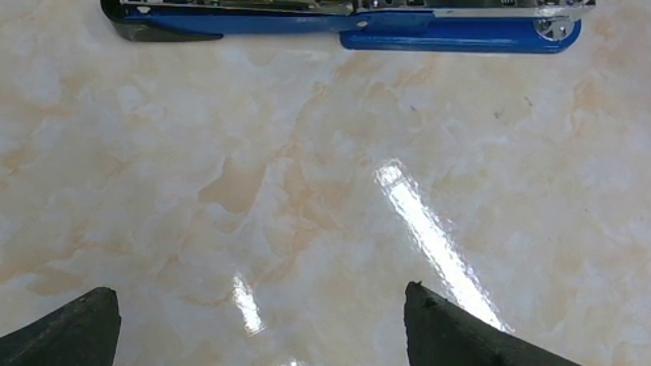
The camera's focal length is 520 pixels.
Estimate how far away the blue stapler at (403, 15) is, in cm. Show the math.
Actual size ≈ 28.1 cm
Edge pixels: (104, 11), (579, 18)
Apparent size = √((579 - 104)² + (18 - 11)²) = 475 px
Distance = focal length · actual size / apparent size = 520 · 28.1 / 475 = 30.8 cm
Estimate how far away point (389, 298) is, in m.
0.30
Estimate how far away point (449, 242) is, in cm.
30.5
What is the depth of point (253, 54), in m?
0.31
